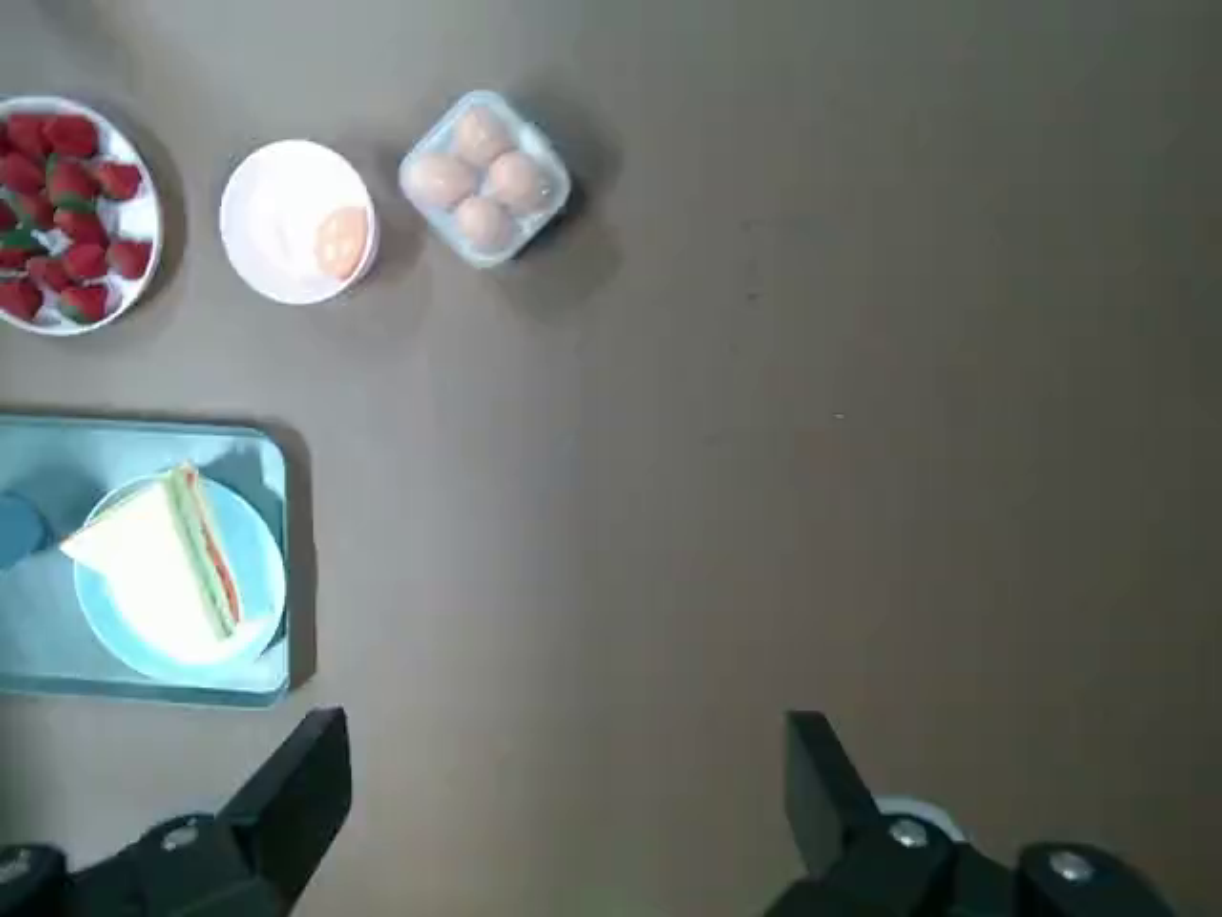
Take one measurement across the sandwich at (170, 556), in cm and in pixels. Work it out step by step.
Real size ≈ 13.8 cm
Edge pixels: (122, 501), (234, 629)
Size in the image = √((234 − 122)² + (629 − 501)²) = 170 px
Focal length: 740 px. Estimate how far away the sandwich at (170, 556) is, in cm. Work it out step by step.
Distance = focal length × real size ÷ size in the image = 740 × 13.8 ÷ 170 = 60.1 cm
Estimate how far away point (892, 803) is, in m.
0.635
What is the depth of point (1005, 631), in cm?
60.9
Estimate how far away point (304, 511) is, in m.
0.633
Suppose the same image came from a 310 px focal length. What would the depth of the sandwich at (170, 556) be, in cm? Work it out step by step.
Distance = focal length × real size ÷ size in the image = 310 × 13.8 ÷ 170 = 25.2 cm
